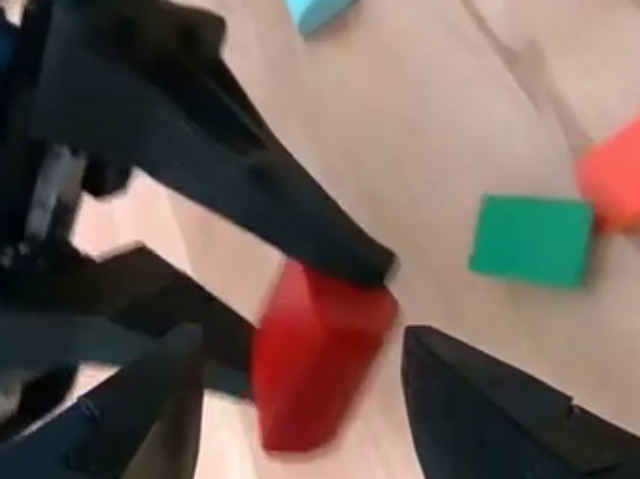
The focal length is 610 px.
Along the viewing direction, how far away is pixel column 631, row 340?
Around 219 mm.
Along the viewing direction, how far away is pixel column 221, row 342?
Around 144 mm.
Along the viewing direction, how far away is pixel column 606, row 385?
Around 219 mm.
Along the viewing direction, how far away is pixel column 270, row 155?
Around 132 mm.
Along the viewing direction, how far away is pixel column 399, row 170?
Around 281 mm.
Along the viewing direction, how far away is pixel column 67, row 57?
Around 110 mm.
